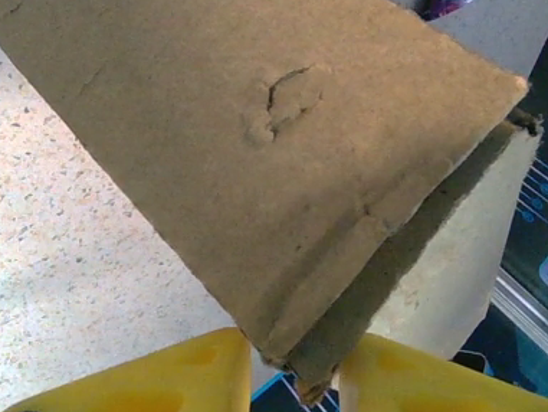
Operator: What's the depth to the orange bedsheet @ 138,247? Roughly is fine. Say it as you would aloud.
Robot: no orange bedsheet in view
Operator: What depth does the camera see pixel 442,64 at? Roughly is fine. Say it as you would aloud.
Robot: three inches
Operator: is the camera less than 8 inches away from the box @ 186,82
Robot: yes
